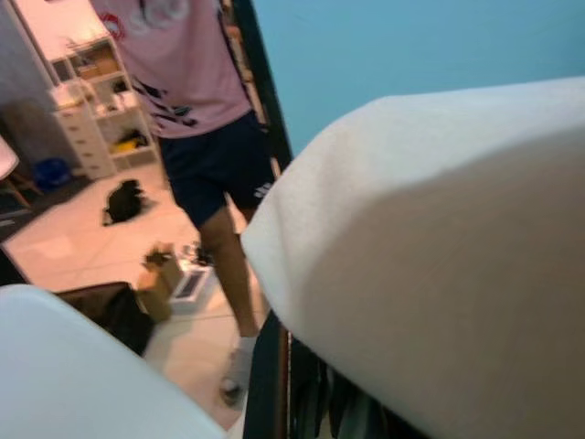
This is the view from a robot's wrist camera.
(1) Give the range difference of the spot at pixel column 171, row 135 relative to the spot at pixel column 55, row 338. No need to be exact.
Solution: The spot at pixel column 171, row 135 is more remote from the camera than the spot at pixel column 55, row 338 by 49 centimetres.
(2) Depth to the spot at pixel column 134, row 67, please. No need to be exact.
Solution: The z-distance from the camera to the spot at pixel column 134, row 67 is 95 centimetres.
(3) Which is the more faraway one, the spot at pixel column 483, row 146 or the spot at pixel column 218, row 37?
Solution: Given the spot at pixel column 483, row 146 and the spot at pixel column 218, row 37, the farther one from the lens is the spot at pixel column 218, row 37.
